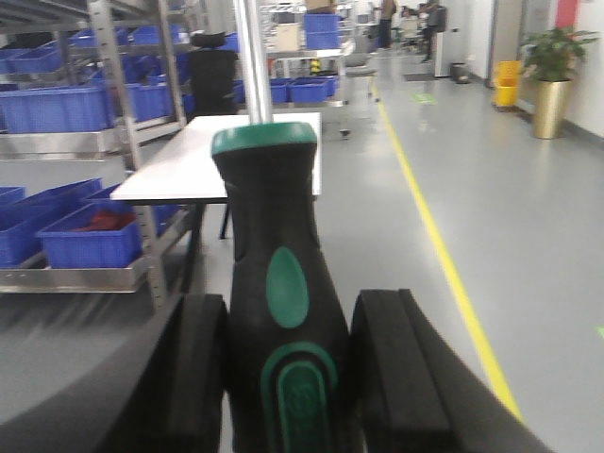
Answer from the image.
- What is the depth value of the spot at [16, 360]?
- 1.78 metres.
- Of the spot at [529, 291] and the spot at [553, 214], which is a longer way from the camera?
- The spot at [553, 214].
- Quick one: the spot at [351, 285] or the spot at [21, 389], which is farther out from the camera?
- The spot at [351, 285].
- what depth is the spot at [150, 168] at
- 1.67 metres.
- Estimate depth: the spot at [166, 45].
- 2.01 metres.
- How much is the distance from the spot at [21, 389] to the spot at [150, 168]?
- 0.89 metres.
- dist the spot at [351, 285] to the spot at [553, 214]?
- 1.39 metres.
